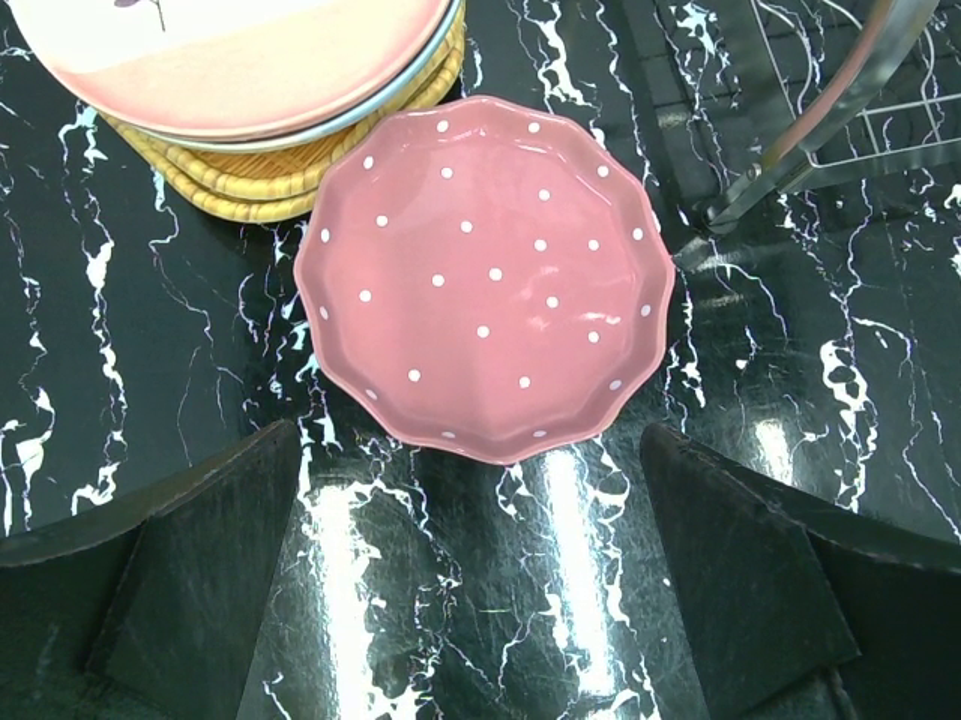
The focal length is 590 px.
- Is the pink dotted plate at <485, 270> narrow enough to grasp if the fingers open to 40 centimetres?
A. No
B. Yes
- B.
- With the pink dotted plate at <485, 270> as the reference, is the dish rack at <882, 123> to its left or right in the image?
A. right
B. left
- A.
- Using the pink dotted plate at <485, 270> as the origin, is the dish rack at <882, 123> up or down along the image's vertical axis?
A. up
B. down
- A.
